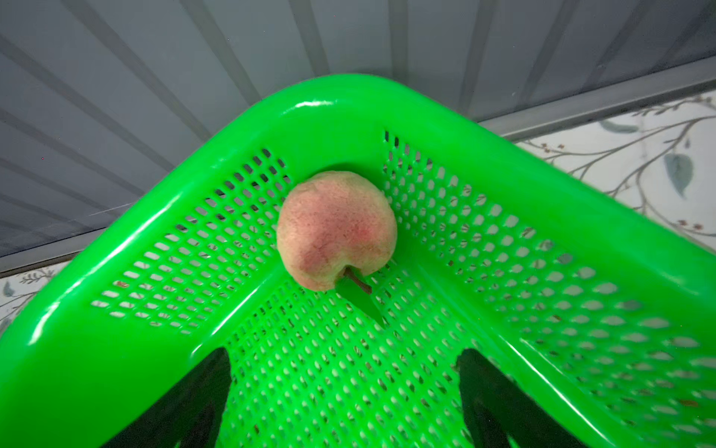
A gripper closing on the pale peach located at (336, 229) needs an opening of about 6.9 cm.
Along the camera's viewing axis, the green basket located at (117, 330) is 14.7 cm out.
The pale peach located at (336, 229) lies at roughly 13.0 cm from the camera.
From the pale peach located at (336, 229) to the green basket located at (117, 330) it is 14.2 cm.
